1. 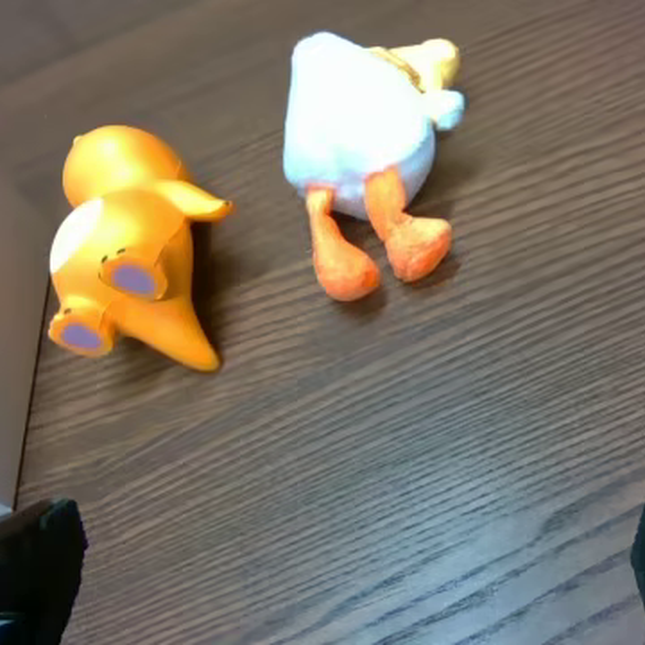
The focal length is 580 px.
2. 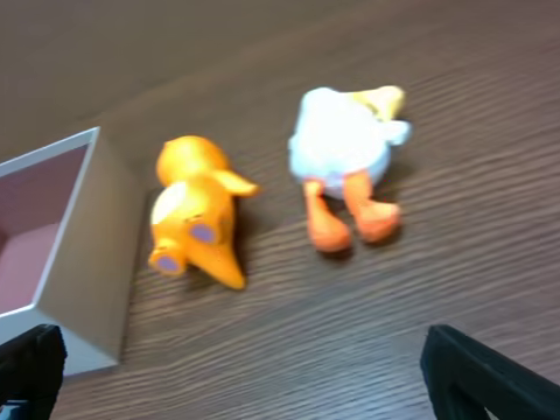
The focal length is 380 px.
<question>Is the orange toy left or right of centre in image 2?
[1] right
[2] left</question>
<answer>2</answer>
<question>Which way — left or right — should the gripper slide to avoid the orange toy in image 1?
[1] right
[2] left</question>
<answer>1</answer>
